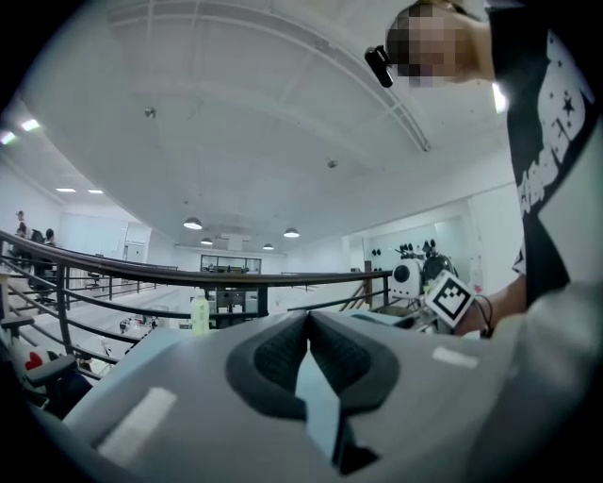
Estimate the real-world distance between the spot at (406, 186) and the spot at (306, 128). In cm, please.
250.8
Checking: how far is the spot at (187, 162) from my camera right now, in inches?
101.1
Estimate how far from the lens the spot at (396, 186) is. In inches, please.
116.6
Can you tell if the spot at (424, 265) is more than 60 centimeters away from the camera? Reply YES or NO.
YES
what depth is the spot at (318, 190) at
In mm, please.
4309
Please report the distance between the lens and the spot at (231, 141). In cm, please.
239.2
